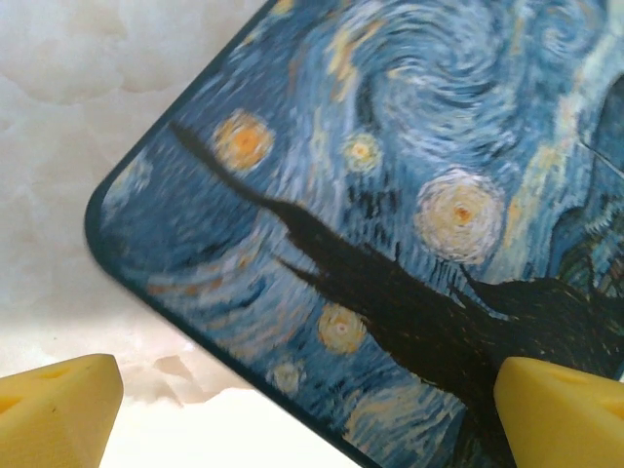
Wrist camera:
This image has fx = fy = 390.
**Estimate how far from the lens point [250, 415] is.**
153 mm

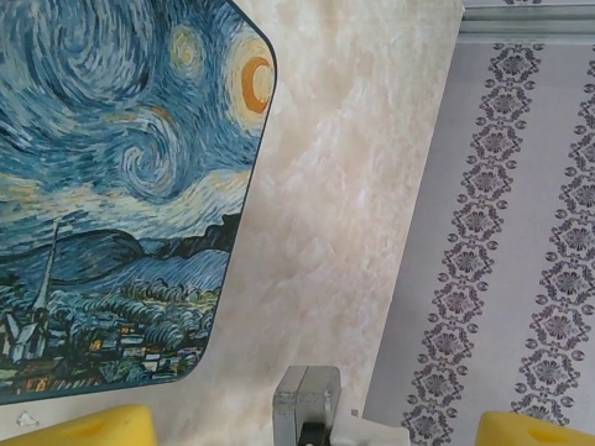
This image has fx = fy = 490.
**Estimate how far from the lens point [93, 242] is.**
131 mm

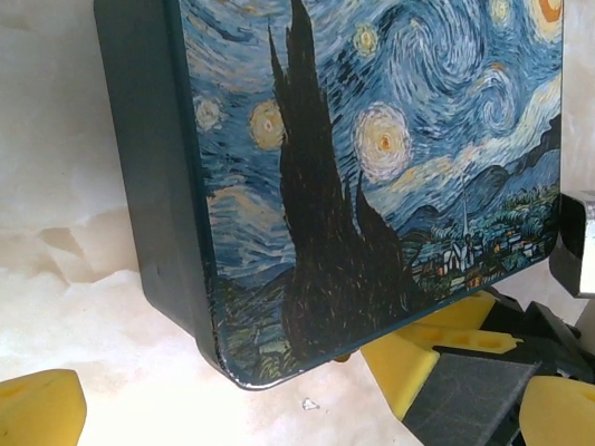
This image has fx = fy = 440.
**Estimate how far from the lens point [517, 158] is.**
174 mm

